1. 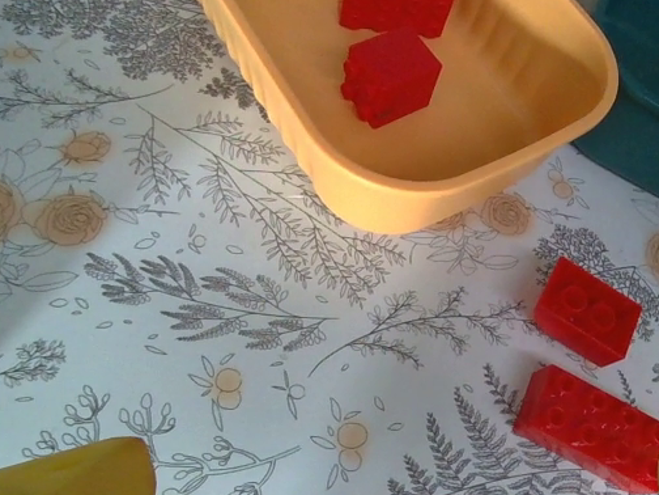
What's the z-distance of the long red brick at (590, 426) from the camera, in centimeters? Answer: ~22.0 centimetres
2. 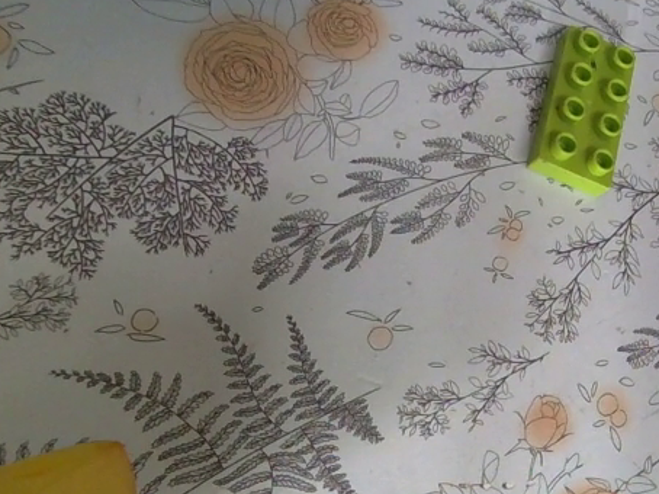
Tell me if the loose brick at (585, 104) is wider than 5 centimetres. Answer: no
